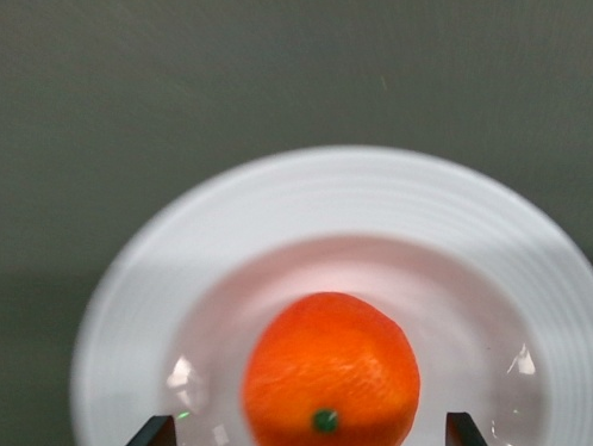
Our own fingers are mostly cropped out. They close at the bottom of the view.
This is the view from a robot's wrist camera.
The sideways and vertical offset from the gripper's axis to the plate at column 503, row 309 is 8 cm right and 4 cm up.
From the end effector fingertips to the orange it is 3 cm.
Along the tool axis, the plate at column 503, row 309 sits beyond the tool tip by 3 cm.
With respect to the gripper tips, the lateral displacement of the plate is 8 cm right.
